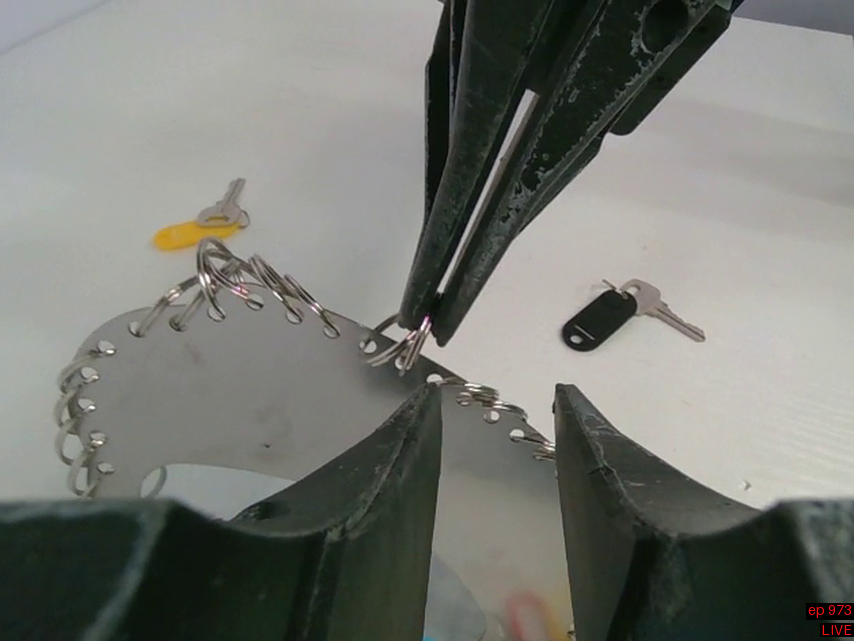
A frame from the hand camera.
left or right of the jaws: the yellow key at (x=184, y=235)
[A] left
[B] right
A
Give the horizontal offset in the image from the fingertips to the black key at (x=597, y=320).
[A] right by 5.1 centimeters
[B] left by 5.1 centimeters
A
